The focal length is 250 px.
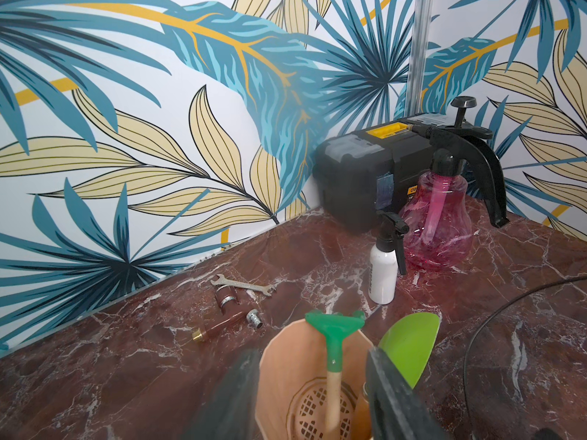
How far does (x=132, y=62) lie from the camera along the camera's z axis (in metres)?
0.441

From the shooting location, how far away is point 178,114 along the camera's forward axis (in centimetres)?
50.2

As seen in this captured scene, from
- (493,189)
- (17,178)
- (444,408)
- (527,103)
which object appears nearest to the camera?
(444,408)

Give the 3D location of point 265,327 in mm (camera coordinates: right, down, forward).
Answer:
(-49, 181, 450)

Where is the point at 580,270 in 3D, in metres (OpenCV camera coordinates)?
(0.560, 0.092, 0.440)

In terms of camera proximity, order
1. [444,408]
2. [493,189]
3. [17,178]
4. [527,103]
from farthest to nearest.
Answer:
[527,103]
[17,178]
[493,189]
[444,408]

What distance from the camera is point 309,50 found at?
58.1cm

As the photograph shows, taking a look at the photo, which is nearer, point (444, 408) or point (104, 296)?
point (444, 408)

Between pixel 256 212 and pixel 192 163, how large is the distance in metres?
0.200

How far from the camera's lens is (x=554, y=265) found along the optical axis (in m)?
0.457

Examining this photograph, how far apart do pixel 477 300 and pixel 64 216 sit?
2.506ft

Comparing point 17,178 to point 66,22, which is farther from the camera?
point 17,178

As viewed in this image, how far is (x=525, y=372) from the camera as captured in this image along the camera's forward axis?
1.080 ft

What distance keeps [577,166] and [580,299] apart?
0.298m

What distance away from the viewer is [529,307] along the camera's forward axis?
15.73 inches

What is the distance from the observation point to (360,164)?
1.697 feet

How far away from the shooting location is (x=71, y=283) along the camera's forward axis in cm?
52.6

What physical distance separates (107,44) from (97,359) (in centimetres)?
49.1

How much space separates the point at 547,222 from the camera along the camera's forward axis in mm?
590

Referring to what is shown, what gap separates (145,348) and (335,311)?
0.339 m

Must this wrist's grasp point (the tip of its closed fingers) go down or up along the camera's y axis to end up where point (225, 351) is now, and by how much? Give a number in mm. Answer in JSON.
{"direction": "down", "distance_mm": 157}

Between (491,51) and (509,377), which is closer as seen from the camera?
(509,377)

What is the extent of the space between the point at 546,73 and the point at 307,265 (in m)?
0.658

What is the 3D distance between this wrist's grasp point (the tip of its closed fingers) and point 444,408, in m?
0.347

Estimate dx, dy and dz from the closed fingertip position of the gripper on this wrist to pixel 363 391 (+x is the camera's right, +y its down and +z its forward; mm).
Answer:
(73, 133, 181)

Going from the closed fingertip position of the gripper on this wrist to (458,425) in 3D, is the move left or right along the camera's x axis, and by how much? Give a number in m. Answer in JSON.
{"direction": "right", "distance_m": 0.204}

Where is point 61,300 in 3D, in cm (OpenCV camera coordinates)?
(-46.1, 14.9, 52.8)
